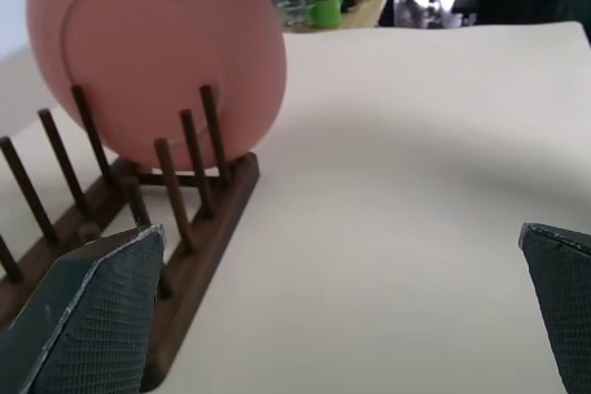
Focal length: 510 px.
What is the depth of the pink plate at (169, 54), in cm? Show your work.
Actual size ≈ 17.5 cm
Opposite edges: (35, 56), (284, 54)
Apparent size = sqrt((284 - 35)^2 + (56 - 54)^2) = 249 px
Distance = focal length * actual size / apparent size = 510 * 17.5 / 249 = 35.8 cm
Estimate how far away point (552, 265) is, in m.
0.090
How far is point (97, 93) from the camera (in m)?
0.365
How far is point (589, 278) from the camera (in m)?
0.079
